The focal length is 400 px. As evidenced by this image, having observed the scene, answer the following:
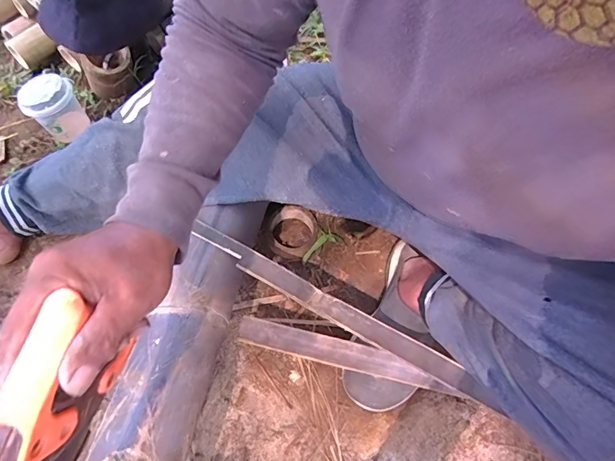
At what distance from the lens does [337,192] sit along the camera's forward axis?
18.82 inches

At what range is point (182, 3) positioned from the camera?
13.22 inches

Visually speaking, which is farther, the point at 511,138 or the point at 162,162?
the point at 162,162

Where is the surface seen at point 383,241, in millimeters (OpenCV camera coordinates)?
(127, 19, 688)

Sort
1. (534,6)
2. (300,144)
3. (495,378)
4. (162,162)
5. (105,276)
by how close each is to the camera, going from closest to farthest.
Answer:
1. (534,6)
2. (105,276)
3. (162,162)
4. (495,378)
5. (300,144)

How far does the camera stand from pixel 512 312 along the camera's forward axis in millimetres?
360

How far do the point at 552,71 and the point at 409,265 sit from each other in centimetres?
45.4

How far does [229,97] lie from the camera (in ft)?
1.095

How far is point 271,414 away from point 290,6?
50.6 cm

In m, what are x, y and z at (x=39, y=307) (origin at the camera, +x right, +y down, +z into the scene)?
(-0.159, 0.046, 0.234)

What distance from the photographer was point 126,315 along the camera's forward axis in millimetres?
249

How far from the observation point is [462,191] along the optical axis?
0.969ft

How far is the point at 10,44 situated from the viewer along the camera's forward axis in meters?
0.745

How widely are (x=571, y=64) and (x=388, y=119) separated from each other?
13.8 cm

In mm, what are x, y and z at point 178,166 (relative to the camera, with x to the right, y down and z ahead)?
(-97, -48, 300)

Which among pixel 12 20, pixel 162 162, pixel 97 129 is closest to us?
pixel 162 162

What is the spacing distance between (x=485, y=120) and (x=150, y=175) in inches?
8.73

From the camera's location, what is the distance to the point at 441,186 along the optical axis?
31.8 centimetres

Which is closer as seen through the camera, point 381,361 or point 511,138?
point 511,138

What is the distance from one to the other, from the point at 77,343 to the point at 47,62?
0.828 meters

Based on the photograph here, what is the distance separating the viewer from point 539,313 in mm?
338

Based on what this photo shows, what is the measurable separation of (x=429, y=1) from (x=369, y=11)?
3.7cm

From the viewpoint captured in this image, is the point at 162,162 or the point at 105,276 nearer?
the point at 105,276
